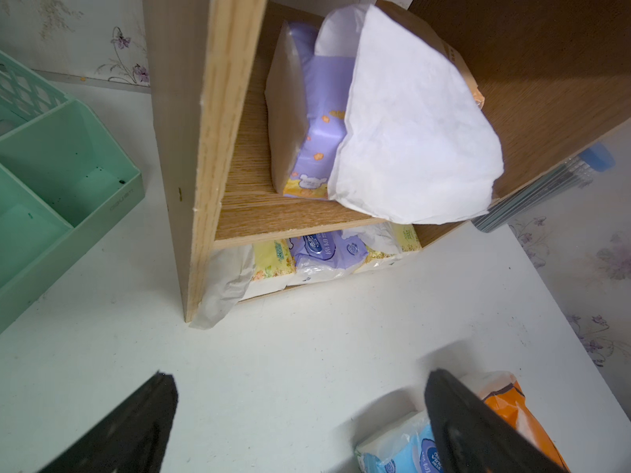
How far does the point at (357,202) lie from the point of view of this shot? Reply in plain English. From where the picture was taken, the point at (357,202) is about 5.6 inches away.
If you measured from the camera, how much farther would the point at (531,439) be than the point at (575,84)? Reply in plain English. In this image, the point at (531,439) is behind the point at (575,84) by roughly 2.3 inches.
Is the distance from the camera to the point at (202,191) smaller than the distance from the camera to the point at (303,346)? Return a boolean. True
Please give distance of the point at (16,118) from the point at (531,439). Reply in plain English. Straight-line distance, the point at (16,118) to the point at (531,439): 25.7 inches.
Estimate the true distance between the point at (357,202) and the point at (605,367). Reply in plain English. The estimated distance from the point at (605,367) to the point at (357,202) is 30.5 inches.
